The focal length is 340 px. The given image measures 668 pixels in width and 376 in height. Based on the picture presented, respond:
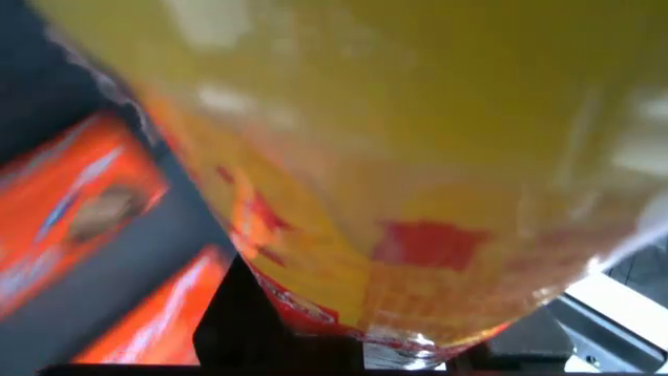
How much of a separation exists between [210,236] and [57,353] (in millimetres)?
149

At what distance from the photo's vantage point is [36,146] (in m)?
0.287

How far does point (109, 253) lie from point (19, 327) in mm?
82

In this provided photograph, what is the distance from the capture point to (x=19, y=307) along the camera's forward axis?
0.283 m

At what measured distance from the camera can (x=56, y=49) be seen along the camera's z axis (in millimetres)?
265

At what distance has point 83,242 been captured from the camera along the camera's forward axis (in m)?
0.314

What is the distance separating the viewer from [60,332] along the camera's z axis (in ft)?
0.914

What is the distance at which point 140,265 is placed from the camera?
0.309 m

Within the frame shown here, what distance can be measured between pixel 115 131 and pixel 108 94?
5.3 centimetres

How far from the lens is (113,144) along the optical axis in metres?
0.285

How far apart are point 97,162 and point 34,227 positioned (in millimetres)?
71

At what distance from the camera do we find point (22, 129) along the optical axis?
27.5 centimetres

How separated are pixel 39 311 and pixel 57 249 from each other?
0.052m

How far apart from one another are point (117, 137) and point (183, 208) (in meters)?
0.090

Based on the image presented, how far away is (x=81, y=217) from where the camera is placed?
0.299 meters

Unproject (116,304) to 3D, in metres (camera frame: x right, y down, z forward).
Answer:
(-0.189, 0.100, 0.292)

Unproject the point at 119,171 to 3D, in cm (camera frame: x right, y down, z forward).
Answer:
(-19.1, -1.4, 30.3)

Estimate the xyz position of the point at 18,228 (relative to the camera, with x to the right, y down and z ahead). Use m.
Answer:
(-0.247, 0.032, 0.264)
